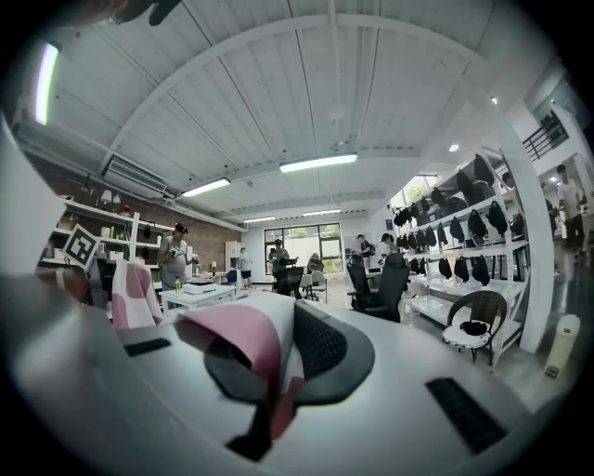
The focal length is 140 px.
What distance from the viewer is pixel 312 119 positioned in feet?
5.090

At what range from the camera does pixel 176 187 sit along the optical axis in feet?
8.894

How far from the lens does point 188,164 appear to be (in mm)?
2074

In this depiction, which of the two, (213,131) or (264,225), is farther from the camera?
(264,225)

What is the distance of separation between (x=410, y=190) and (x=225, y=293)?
309.41 inches

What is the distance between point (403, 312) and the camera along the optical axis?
1943mm

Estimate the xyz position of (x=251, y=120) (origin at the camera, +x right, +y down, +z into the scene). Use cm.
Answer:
(-57.4, -146.5, 150.0)

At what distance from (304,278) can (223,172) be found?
273.6cm

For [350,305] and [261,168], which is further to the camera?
[350,305]

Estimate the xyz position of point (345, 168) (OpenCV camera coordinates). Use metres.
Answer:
(1.027, -1.330, 2.678)

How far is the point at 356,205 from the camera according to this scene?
4684mm

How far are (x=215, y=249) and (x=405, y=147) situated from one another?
6.075 meters

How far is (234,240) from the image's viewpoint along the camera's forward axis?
5.599 meters

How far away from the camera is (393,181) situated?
3.101 meters

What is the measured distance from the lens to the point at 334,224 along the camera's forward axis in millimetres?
5156

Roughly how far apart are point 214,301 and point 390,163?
3889 mm

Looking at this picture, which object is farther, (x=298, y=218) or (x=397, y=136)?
(x=298, y=218)
